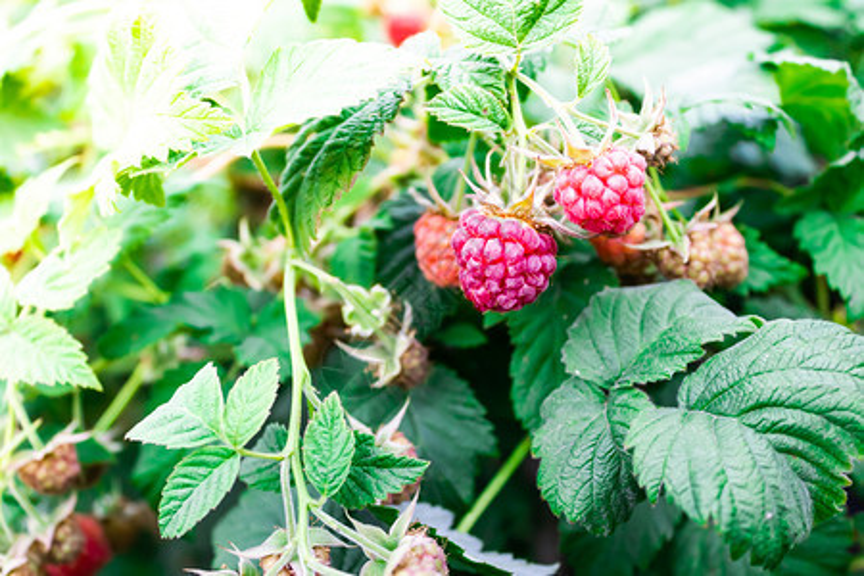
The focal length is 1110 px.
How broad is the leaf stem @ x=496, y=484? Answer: Around 0.3cm.
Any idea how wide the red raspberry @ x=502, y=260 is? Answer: Around 1.9cm.
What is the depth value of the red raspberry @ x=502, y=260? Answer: Around 20.2cm.
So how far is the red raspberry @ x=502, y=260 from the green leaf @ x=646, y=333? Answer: Around 4.1cm.
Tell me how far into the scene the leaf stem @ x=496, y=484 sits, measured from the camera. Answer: Around 25.5cm.
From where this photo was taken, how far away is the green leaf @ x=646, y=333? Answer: Around 22.5cm.
